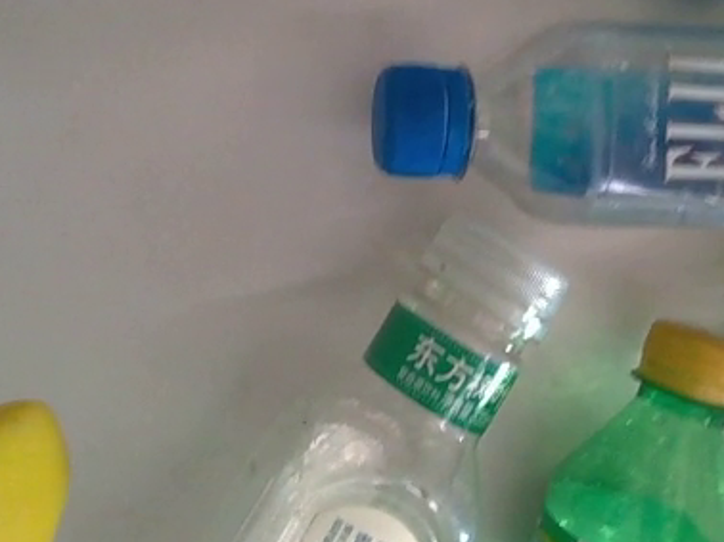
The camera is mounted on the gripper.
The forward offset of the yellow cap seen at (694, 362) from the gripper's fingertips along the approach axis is 10 cm.
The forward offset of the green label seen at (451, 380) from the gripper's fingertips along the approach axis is 8 cm.
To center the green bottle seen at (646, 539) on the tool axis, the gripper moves 6 cm to the right and 10 cm down.
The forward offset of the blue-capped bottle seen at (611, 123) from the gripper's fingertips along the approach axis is 11 cm.
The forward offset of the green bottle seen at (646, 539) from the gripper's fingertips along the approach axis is 7 cm.
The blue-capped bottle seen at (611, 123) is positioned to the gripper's right.
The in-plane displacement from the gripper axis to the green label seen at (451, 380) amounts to 1 cm to the right and 6 cm down.
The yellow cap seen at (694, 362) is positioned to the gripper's right.
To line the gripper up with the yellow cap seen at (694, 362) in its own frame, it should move 8 cm to the right and 7 cm down.
